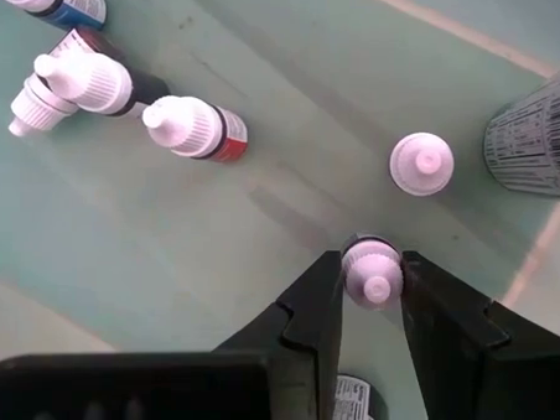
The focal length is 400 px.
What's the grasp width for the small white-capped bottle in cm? About 1.8 cm.
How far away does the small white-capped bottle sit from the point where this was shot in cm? About 10.2 cm.
